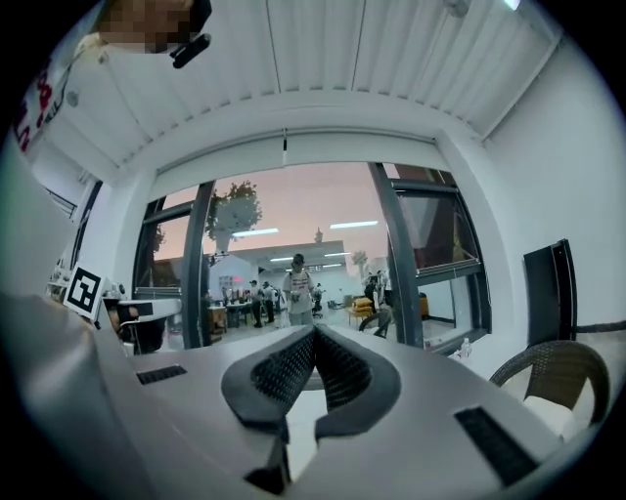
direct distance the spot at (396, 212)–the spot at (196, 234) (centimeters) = 171.3
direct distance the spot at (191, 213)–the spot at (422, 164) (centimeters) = 228.8
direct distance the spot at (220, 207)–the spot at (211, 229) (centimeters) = 25.0
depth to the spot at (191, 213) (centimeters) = 111.0
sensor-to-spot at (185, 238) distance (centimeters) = 105.3
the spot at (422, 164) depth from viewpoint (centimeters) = 117.1
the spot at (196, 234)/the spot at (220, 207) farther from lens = spot at (220, 207)
